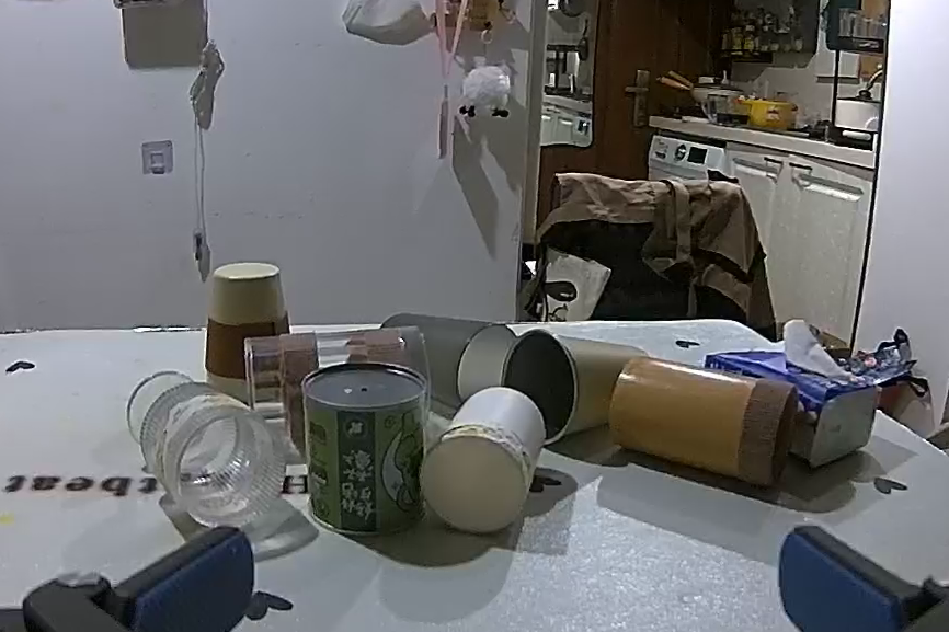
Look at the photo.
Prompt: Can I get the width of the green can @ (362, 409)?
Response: 2.6 inches

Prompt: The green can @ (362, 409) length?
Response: 3.9 inches

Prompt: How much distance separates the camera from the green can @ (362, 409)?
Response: 17.1 inches

